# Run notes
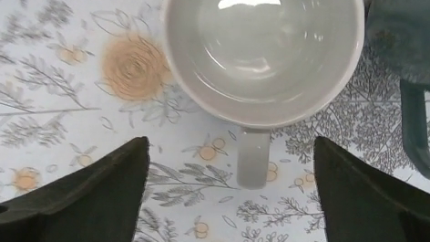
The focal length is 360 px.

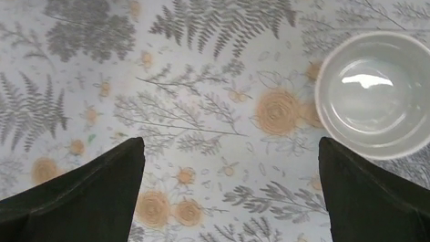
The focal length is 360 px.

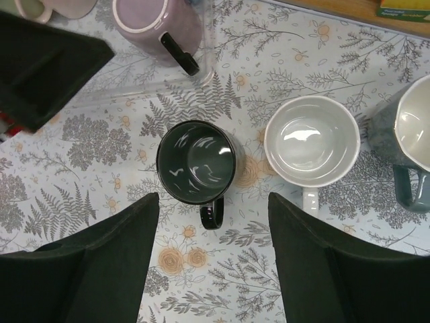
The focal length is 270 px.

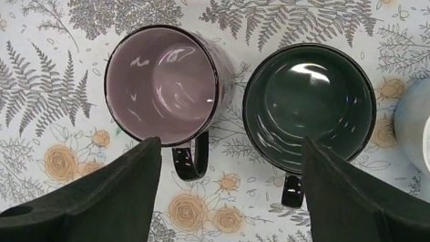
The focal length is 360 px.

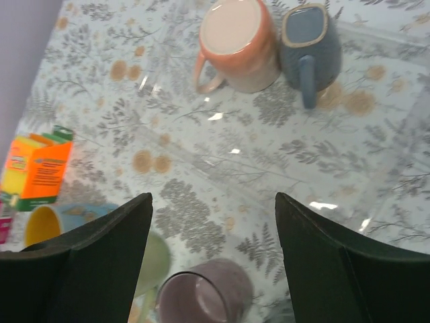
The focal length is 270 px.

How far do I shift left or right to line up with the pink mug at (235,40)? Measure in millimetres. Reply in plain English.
22 mm to the right, roughly.
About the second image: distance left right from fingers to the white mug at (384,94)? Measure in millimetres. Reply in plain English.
For the white mug at (384,94): 137 mm to the right.
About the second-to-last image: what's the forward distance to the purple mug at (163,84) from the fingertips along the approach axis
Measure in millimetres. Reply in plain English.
About 149 mm along the axis.
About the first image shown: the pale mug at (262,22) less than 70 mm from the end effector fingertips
no
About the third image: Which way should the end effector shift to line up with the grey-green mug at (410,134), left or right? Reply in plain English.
Should be right.
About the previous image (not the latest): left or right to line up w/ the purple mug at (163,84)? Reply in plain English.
Left.
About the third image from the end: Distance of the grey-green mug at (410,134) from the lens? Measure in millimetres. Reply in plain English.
The grey-green mug at (410,134) sits about 297 mm away.
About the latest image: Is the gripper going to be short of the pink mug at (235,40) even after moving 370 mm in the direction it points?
no
